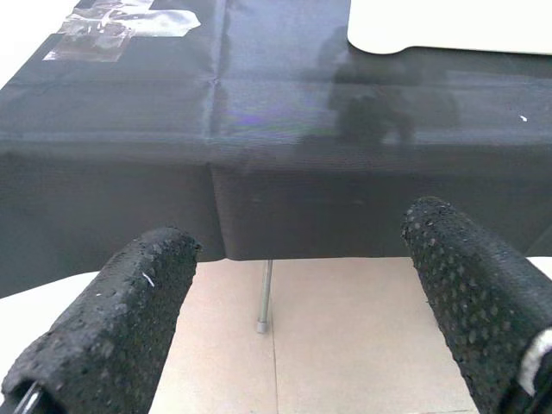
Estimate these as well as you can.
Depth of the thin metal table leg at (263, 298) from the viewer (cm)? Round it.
84 centimeters

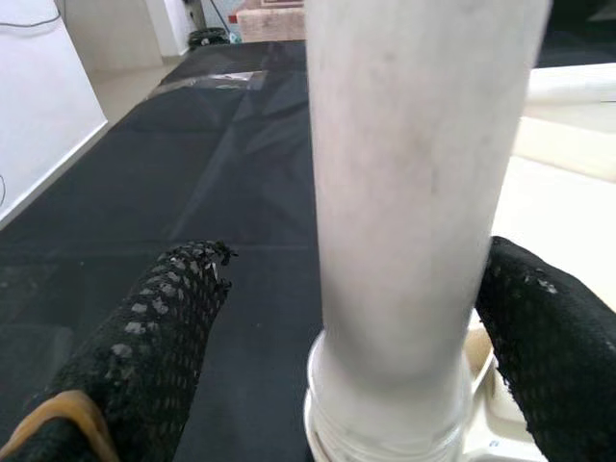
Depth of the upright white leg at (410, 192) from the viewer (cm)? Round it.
6 centimeters

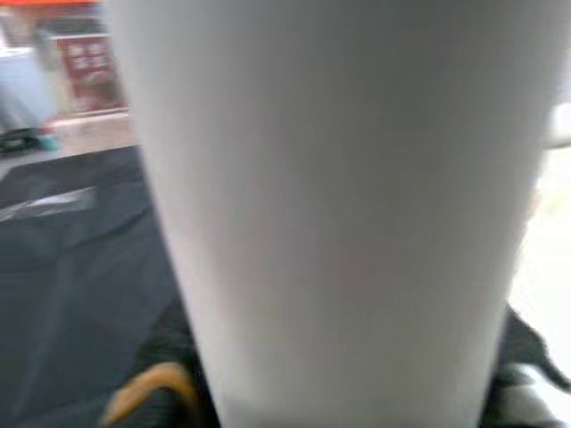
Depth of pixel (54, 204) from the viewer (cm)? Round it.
49 centimeters

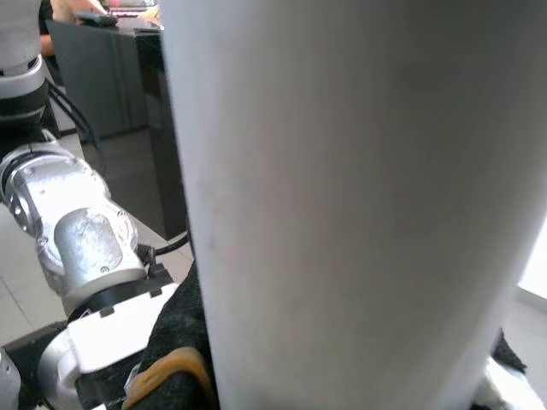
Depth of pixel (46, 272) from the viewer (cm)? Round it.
24 centimeters

